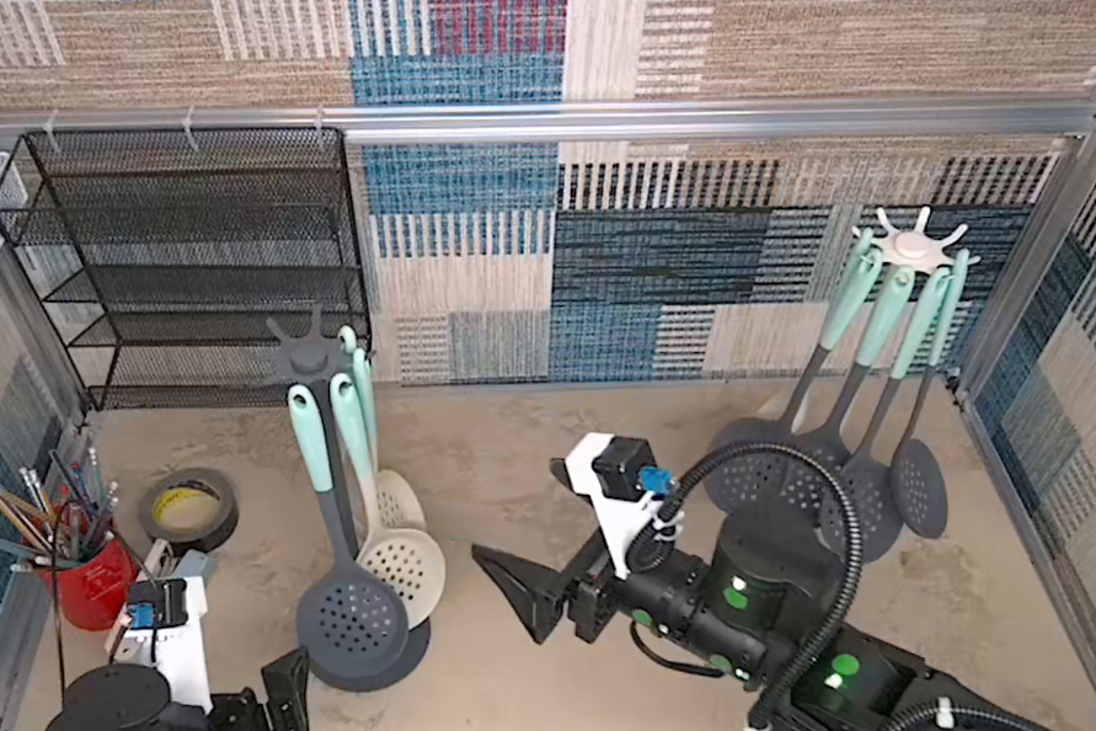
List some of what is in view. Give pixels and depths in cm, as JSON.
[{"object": "grey skimmer", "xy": [918, 484], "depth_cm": 95.5}, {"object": "black tape roll", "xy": [188, 506], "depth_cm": 110.0}, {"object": "black wire mesh shelf", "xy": [165, 257], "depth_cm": 110.2}, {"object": "grey utensil rack stand", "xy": [309, 357], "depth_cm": 69.3}]
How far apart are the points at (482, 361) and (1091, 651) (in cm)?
78.8
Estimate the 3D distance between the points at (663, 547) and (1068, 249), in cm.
75.5
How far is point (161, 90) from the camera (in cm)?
93.6
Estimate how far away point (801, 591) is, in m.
0.52
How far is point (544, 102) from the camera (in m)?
0.95
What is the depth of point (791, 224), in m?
1.09
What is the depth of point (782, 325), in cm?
119.5
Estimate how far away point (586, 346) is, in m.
1.22
